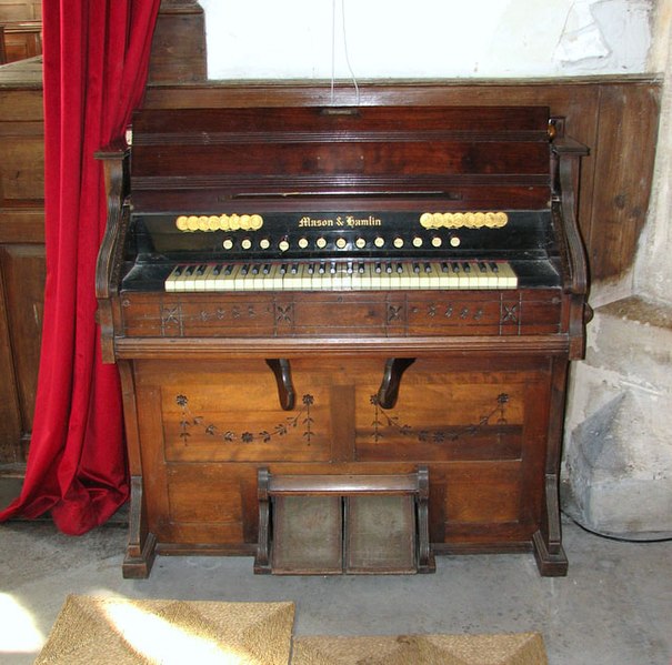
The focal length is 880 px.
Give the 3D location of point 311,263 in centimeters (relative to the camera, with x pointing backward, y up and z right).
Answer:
(-241, 19, -7)

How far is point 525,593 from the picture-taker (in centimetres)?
259

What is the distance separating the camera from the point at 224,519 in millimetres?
2732

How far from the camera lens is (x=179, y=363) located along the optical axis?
2539mm

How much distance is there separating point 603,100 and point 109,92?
4.99ft

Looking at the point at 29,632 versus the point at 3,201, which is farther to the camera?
the point at 3,201

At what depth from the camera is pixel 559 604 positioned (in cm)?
254

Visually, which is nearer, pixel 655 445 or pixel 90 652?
pixel 90 652

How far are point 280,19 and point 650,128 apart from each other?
1.21 metres

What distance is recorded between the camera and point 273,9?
274 centimetres

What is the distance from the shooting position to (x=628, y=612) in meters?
2.51

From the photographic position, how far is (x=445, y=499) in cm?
269

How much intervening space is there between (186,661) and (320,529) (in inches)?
22.5

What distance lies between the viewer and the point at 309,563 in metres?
2.64

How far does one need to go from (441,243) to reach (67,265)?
1.14 m

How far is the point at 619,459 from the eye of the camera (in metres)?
2.82

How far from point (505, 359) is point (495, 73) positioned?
0.94 metres

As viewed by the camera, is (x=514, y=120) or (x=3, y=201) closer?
(x=514, y=120)

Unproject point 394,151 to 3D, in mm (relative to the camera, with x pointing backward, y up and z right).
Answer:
(-2463, 505, 164)

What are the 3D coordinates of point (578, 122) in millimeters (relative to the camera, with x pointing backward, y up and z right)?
(-2770, 659, 760)

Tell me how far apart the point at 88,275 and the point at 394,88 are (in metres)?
1.12
